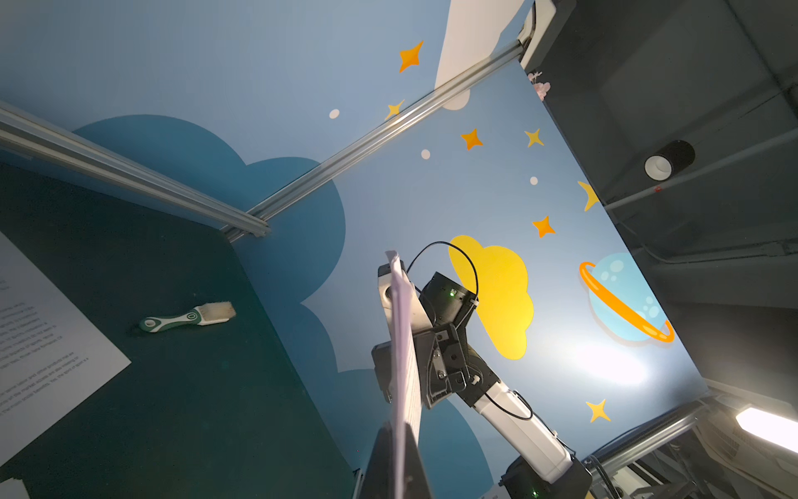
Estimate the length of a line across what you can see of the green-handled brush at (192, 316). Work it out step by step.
Actual size ~ 16.5 cm
Endpoints: (138, 326), (234, 309)
Apparent size = sqrt((234 - 138)**2 + (326 - 309)**2) = 97 px
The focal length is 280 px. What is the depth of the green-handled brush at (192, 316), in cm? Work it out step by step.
Distance from the camera = focal length * actual size / apparent size = 280 * 16.5 / 97 = 47.6 cm
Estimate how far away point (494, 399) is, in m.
0.391
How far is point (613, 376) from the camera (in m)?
0.757
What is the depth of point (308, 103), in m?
0.534
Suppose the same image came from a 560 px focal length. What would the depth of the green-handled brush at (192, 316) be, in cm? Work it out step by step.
Distance from the camera = focal length * actual size / apparent size = 560 * 16.5 / 97 = 95.3 cm
